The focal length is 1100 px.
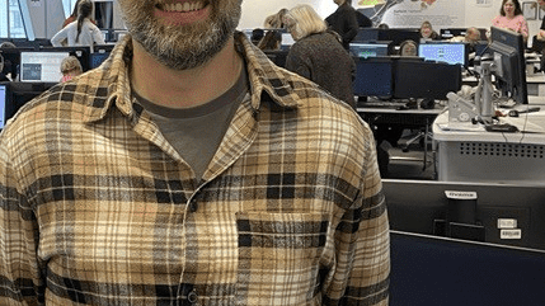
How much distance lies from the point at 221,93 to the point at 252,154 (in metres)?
0.10

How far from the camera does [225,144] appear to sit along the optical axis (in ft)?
4.81

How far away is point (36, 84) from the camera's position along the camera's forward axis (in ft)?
29.3

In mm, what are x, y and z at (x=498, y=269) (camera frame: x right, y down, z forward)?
(530, 278, 2678)

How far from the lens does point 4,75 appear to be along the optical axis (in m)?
10.8

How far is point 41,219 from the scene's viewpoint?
1495 mm

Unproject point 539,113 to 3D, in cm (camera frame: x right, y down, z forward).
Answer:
(178, -26, 772)

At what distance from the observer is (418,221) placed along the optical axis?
3264 millimetres

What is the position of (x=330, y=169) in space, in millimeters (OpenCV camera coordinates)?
(78, 23, 1511)

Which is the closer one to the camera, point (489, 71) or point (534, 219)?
point (534, 219)

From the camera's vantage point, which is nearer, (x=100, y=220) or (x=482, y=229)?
(x=100, y=220)

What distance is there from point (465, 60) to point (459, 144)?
5.89 metres

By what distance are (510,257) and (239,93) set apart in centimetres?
131

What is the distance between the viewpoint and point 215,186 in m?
1.47

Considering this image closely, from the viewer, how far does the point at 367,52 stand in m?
13.9

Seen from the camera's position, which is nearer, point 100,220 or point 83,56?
point 100,220

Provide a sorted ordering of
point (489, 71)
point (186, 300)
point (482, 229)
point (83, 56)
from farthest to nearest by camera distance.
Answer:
point (83, 56) → point (489, 71) → point (482, 229) → point (186, 300)

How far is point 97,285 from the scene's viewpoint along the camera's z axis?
1452mm

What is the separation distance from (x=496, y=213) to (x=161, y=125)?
1954mm

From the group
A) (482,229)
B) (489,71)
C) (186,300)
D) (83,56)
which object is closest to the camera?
(186,300)

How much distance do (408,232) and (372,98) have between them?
23.6 ft

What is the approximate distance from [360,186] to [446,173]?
5.67 meters

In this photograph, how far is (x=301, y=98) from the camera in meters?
1.54
